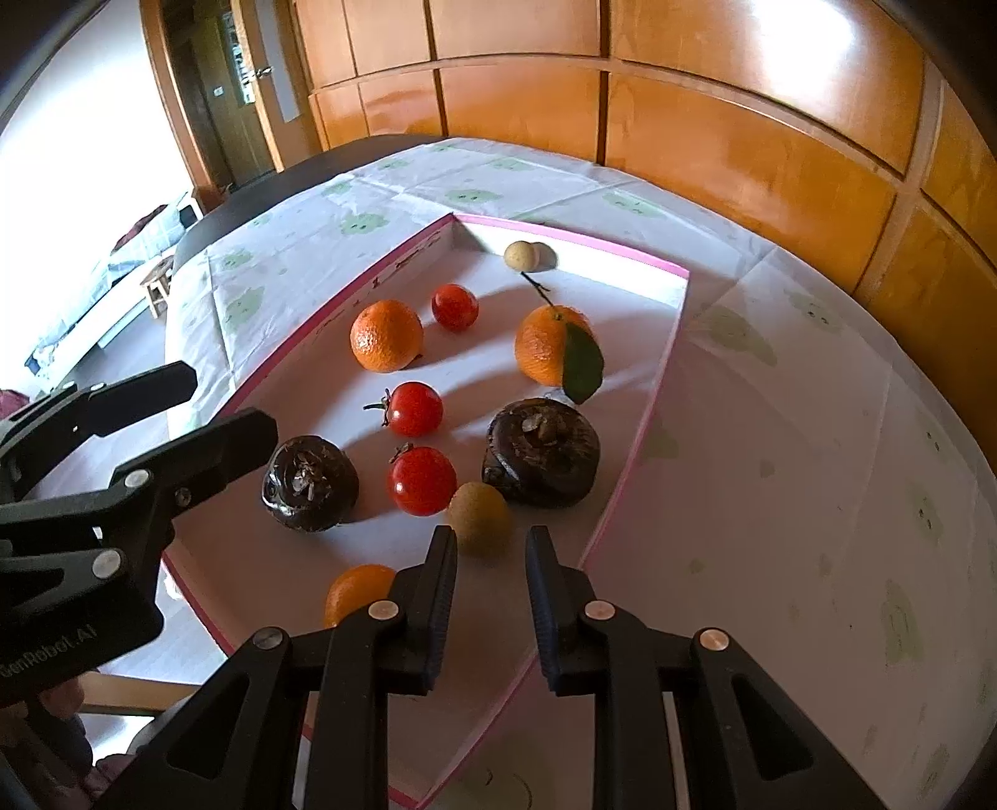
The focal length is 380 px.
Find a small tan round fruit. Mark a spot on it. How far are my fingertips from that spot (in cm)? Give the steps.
Where the fingertips would meet: pixel (494, 540), depth ≈ 12.9 cm
Small tan round fruit: pixel (479, 518), depth ≈ 13.8 cm
Ahead = object depth − fingertip depth = 13.8 − 12.9 = 0.9 cm
Right of the fingertips ≈ -0.5 cm
Down from the fingertips ≈ -0.6 cm
Straight-line distance = √(ahead² + right² + down²) = √(0.9² + (-0.5)² + (-0.6)²) = 1.2 cm
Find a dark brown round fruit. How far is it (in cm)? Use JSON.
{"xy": [310, 482], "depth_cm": 14.4}
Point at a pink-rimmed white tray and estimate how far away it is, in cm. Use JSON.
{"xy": [247, 572], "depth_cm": 14.8}
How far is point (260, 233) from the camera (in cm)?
38.5
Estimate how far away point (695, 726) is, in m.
0.050
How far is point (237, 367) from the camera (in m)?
0.230
